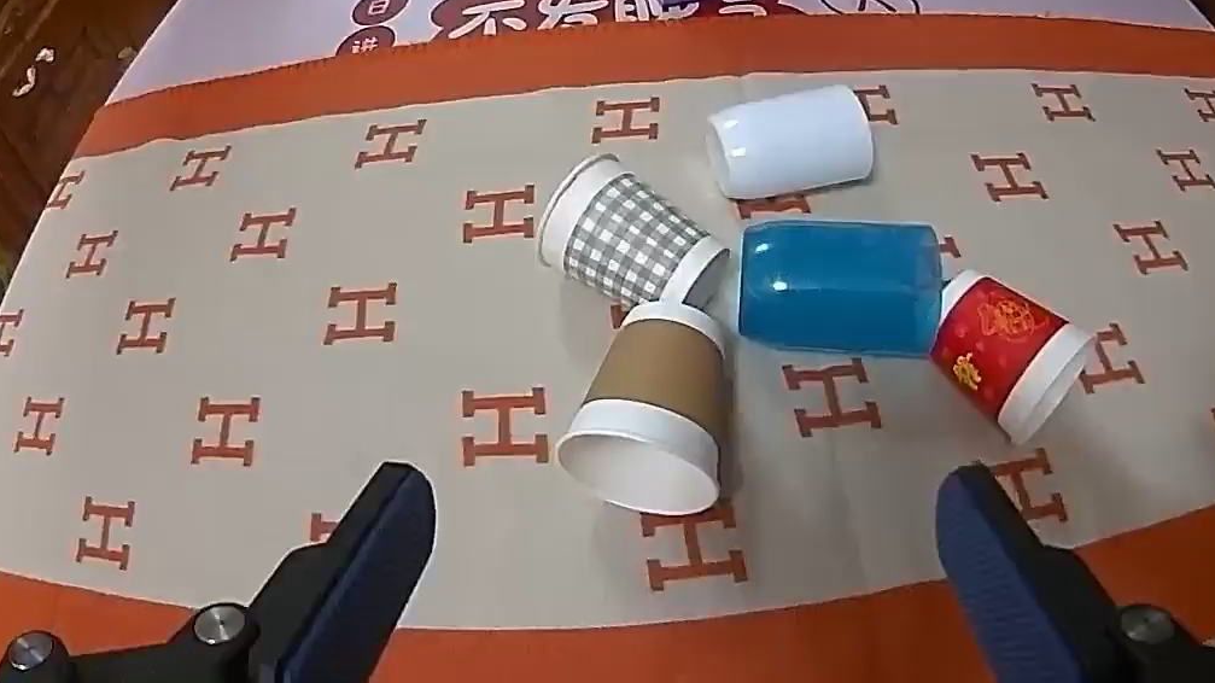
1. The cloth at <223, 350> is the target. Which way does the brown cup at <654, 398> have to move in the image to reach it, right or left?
Left.
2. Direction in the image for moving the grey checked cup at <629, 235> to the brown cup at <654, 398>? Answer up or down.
Down.
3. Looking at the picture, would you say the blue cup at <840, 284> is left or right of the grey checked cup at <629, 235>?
Right.
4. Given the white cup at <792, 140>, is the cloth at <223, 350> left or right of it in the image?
Left.
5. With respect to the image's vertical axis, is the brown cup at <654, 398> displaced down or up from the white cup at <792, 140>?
Down.
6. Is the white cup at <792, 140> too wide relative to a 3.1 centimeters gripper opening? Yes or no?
Yes.
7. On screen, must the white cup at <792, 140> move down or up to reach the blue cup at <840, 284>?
Down.
